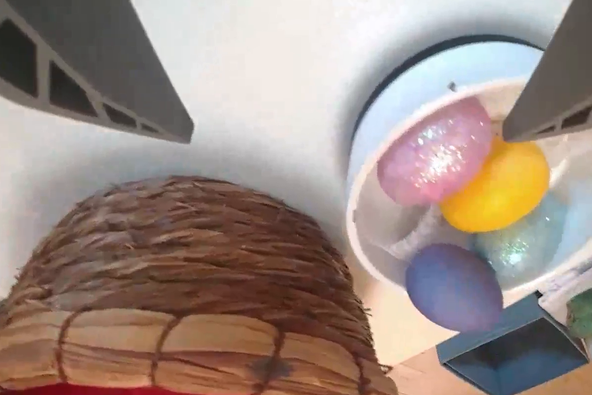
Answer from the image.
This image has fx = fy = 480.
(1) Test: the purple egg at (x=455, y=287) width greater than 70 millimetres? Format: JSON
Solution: {"result": false}
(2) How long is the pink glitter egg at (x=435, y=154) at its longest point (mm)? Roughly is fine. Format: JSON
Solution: {"result_mm": 54}
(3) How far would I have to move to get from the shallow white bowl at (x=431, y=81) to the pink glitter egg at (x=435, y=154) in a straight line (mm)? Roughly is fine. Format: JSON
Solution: {"result_mm": 30}
